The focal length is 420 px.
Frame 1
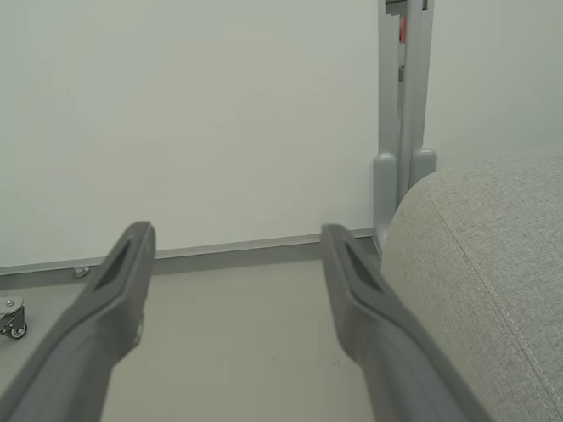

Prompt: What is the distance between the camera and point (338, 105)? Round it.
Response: 70 centimetres

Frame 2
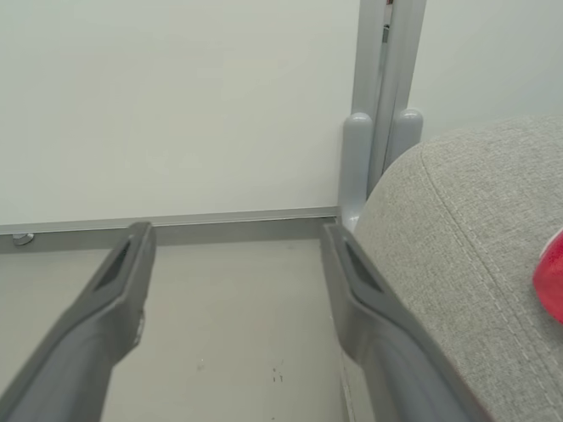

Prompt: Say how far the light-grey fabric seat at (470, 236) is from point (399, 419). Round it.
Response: 19 centimetres

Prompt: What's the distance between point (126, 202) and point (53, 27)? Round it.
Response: 27 centimetres

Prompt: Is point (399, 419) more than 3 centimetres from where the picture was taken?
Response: Yes

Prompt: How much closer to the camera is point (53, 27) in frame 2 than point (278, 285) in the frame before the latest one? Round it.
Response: 36 centimetres

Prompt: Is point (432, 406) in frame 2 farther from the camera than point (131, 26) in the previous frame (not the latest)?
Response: No

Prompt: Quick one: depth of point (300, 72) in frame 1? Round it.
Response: 67 centimetres

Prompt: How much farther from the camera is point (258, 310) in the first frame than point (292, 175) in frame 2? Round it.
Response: 15 centimetres

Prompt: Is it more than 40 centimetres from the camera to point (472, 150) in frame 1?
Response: Yes

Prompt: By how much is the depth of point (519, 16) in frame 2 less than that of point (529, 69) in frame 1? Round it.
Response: 16 centimetres

